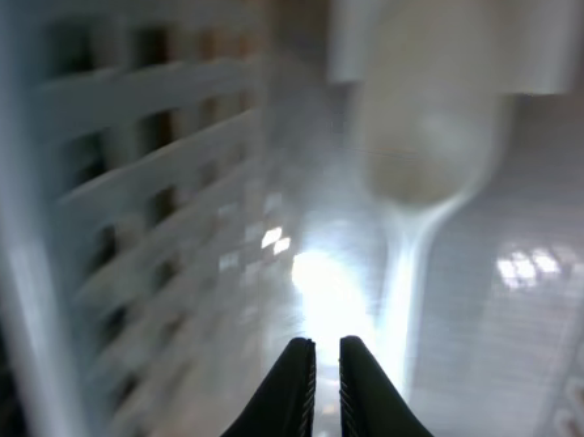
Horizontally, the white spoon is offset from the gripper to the right.
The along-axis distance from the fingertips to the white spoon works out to 5 cm.
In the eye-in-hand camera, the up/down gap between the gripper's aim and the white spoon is 5 cm up.
